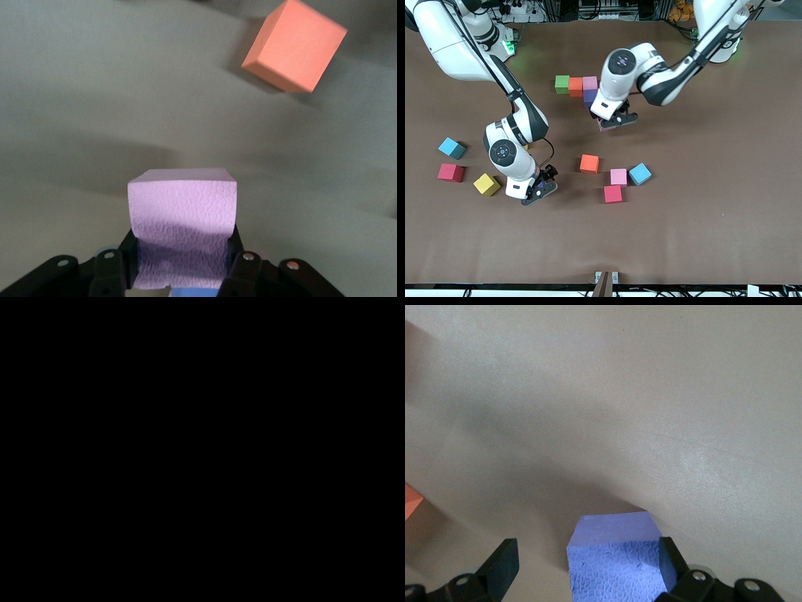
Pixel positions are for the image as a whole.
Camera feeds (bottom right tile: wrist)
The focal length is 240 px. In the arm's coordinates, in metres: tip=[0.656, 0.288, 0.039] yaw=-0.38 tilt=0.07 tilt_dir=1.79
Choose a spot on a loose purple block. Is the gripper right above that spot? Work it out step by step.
Loose purple block: pixel (616, 555)
Where the gripper would land: (589, 541)
Gap right in the picture ≈ 0.018 m
Gap up in the picture ≈ -0.001 m
Picture right, in the arm's axes = (cos(yaw), sin(yaw)) = (cos(-0.38), sin(-0.38)) = (0.929, -0.371)
Picture up, in the arm's axes = (-sin(yaw), cos(yaw)) = (0.371, 0.929)
Move = gap right × picture right + gap up × picture up = 0.018 × (0.929, -0.371) + (-0.001) × (0.371, 0.929) = (0.016, -0.008) m
New position = tip + move = (0.656, 0.288) + (0.016, -0.008) = (0.672, 0.280) m
Distance to move = √(0.016² + (-0.008)²) = 0.018 m
Lined up (within 0.02 m)? 0.018 < 0.02, so yes
